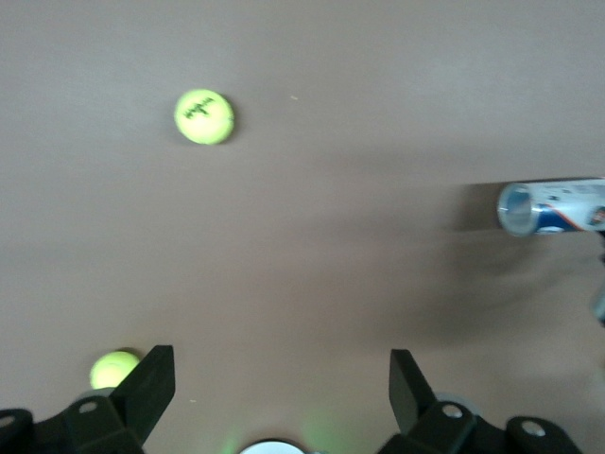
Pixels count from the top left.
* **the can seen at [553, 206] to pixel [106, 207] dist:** 0.63 metres.
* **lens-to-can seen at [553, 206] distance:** 0.50 metres.
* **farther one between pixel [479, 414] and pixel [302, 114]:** Pixel [479, 414].
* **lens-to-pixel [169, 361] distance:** 0.15 metres.
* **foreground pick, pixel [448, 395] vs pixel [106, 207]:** Pixel [106, 207].
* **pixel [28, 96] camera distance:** 0.48 metres.
